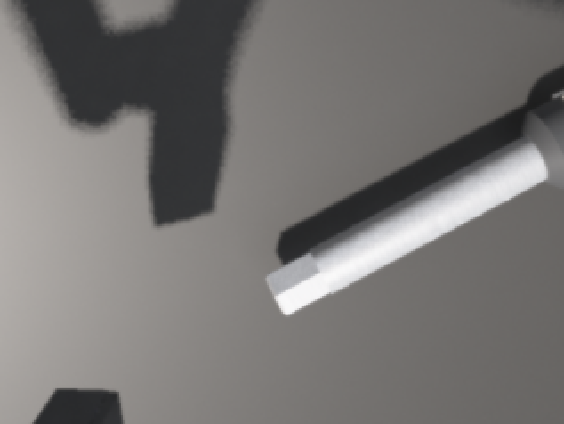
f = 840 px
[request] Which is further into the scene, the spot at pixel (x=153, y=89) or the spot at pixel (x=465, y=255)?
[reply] The spot at pixel (x=465, y=255).
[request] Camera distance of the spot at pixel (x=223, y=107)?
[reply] Roughly 15.9 cm.
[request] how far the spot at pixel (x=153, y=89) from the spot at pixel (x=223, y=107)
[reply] Roughly 1.3 cm.
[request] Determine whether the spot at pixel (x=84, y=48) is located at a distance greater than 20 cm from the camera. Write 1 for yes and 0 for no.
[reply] 0
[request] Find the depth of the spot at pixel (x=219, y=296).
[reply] Roughly 17.6 cm.
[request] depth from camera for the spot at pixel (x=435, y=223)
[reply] Roughly 16.2 cm.
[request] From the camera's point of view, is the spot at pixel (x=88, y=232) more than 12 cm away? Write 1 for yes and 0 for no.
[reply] 1
